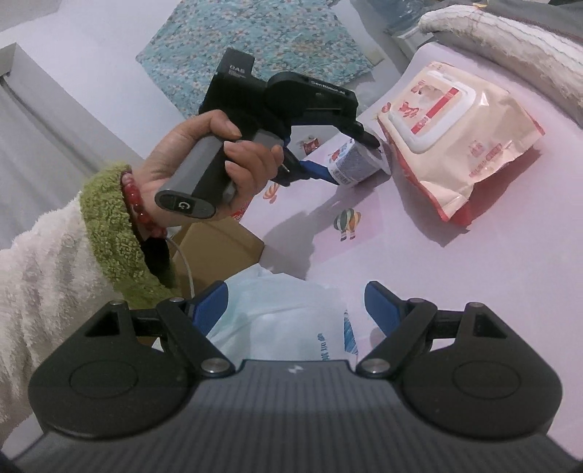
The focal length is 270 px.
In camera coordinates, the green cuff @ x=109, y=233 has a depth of 0.18 meters.
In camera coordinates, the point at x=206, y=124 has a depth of 0.22 meters.
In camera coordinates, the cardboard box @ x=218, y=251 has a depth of 0.40 meters.
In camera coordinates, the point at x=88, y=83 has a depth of 1.39 meters.
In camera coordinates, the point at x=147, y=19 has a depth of 1.38 meters.
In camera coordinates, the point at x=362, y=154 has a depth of 0.27 meters.
